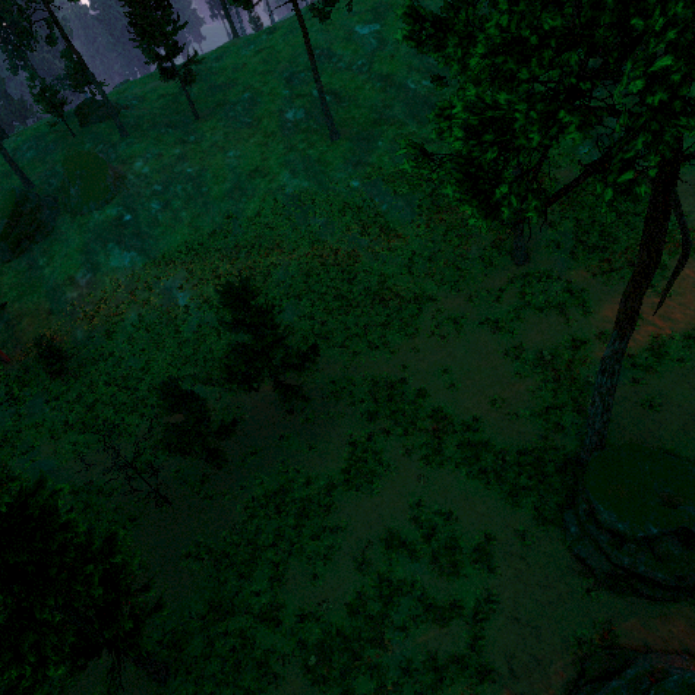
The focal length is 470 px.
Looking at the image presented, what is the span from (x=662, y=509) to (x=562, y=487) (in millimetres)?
3810

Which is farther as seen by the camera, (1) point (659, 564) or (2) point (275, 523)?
(2) point (275, 523)

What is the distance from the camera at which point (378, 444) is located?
23298mm

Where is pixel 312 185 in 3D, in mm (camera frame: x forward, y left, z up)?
(38250, 2939, 13333)

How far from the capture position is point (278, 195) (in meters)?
38.0

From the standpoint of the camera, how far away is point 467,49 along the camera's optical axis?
9923 mm

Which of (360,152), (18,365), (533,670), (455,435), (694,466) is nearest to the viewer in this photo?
(533,670)

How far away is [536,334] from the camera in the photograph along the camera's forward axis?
25.1 m

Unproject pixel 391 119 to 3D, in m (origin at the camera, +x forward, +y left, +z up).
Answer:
(41.33, -3.81, 20.18)

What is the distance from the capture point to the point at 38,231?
39.4m

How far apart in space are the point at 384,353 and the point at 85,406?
18.9 m

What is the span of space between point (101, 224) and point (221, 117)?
16119 millimetres

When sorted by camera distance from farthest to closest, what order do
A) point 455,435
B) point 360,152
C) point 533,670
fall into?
1. point 360,152
2. point 455,435
3. point 533,670

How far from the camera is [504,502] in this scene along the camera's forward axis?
19.7 m

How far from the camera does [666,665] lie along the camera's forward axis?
13.4 m

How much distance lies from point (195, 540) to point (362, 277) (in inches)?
763

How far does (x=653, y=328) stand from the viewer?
23.5m

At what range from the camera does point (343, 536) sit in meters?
20.2

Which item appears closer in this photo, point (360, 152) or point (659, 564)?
point (659, 564)

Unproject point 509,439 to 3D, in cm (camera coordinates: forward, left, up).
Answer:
(2183, -747, -425)

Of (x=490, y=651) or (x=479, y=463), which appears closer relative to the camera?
(x=490, y=651)

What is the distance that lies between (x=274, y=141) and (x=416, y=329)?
2460 cm

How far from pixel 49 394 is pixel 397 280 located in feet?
78.8
